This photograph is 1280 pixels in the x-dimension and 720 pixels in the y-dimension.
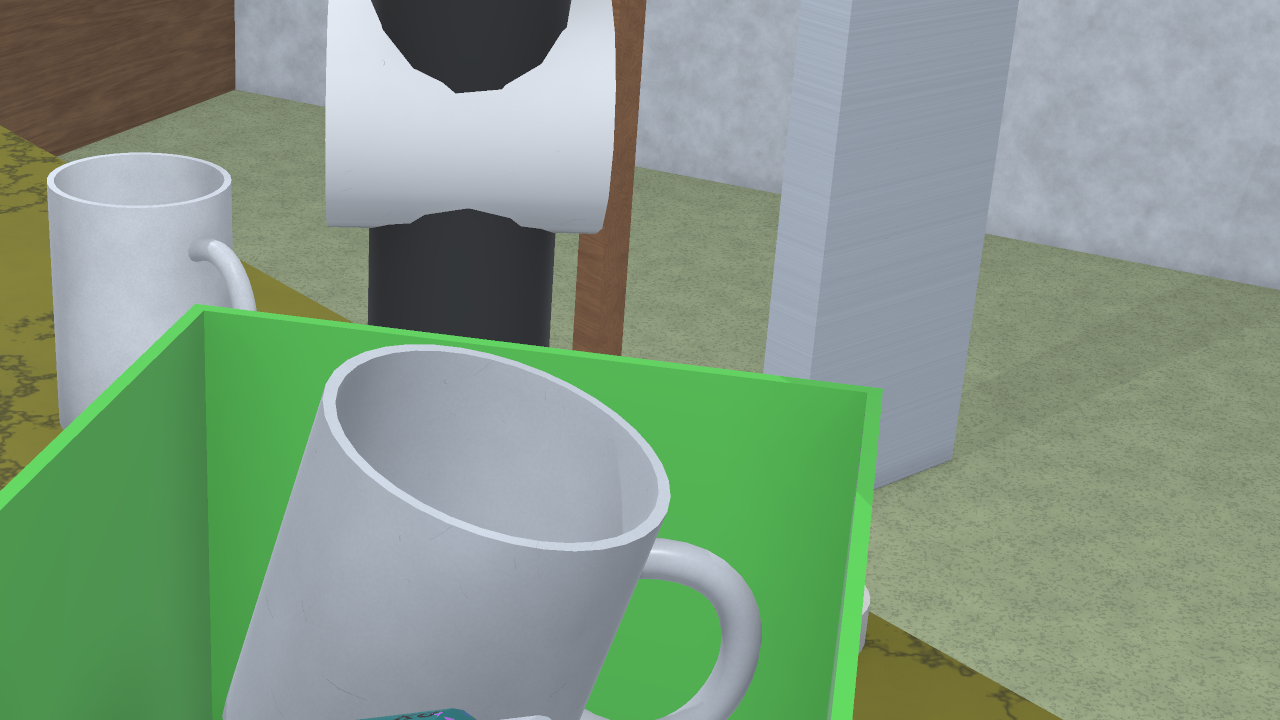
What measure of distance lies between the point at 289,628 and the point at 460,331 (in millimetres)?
275

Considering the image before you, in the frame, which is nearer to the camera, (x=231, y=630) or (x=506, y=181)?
(x=231, y=630)

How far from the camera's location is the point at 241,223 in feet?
12.54

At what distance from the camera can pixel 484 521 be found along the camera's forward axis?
50.7 cm

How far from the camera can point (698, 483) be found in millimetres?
553

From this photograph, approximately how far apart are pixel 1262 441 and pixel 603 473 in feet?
9.49

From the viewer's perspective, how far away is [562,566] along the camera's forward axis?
423 mm

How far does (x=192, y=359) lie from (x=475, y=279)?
16.8 centimetres

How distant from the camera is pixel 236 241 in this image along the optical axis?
372.4 cm

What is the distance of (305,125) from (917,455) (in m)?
2.05

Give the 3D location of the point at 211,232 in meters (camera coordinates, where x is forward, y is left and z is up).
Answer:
(0.830, 0.184, 0.055)

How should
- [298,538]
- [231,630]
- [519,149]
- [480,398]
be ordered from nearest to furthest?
[298,538]
[480,398]
[231,630]
[519,149]

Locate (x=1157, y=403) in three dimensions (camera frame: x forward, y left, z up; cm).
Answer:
(330.0, -88.6, -7.4)

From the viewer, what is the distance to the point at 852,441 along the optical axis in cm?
54.1

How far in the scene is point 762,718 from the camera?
57.9 centimetres

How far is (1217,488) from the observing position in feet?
9.86

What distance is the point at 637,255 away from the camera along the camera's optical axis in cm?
380.7

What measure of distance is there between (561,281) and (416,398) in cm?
316.4

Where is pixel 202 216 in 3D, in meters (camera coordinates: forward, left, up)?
(0.822, 0.187, 0.061)

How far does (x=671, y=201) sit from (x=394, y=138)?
3.48 metres

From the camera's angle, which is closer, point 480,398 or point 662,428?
point 480,398

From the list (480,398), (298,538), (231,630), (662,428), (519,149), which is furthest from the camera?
(519,149)

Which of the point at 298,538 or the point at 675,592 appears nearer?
the point at 298,538
